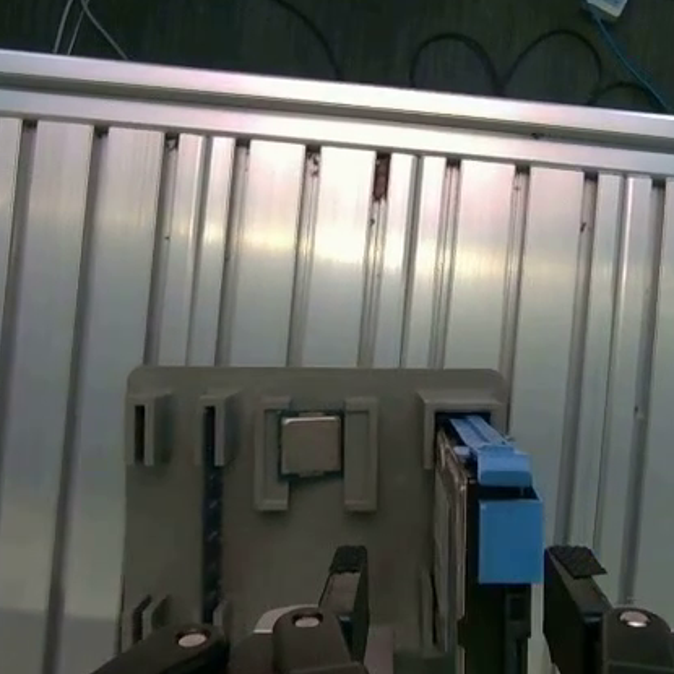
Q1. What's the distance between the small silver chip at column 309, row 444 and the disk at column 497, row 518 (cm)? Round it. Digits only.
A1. 16

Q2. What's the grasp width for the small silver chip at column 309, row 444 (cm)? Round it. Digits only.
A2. 3

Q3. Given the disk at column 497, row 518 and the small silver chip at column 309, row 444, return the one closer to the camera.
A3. disk

